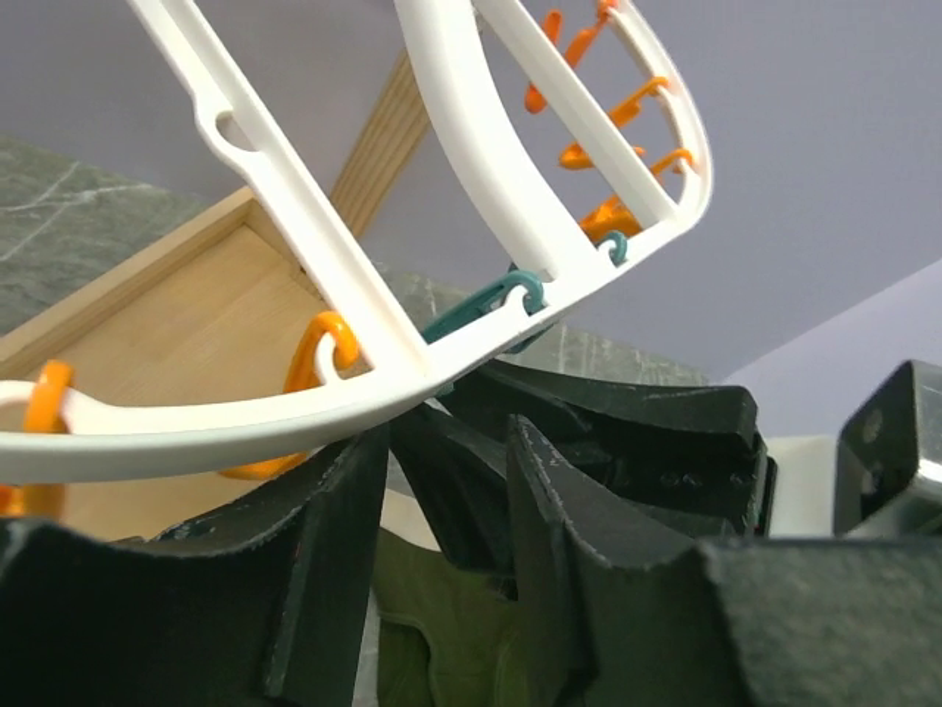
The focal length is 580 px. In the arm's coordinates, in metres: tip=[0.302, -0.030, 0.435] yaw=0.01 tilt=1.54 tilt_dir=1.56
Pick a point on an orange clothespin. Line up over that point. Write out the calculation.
Orange clothespin: pixel (328, 323)
Spot straight below the gripper: (174, 659)
Gap right in the picture ≈ -0.041 m, after correcting for the viewing angle (in raw pixels, the point is right of the landing spot)
Gap up in the picture ≈ -0.001 m
Picture right, in the arm's axes = (cos(yaw), sin(yaw)) = (cos(0.01), sin(0.01)) = (1.000, 0.010)
Picture up, in the arm's axes = (-sin(yaw), cos(yaw)) = (-0.010, 1.000)
Move = gap right × picture right + gap up × picture up = -0.041 × (1.000, 0.010) + (-0.001) × (-0.010, 1.000) = (-0.041, -0.001) m
New position = tip + move = (0.302, -0.030) + (-0.041, -0.001) = (0.261, -0.031) m
Length of the move = √((-0.041)² + (-0.001)²) = 0.041 m
Lined up already (within 0.02 m)? 0.041 ≥ 0.02, so no
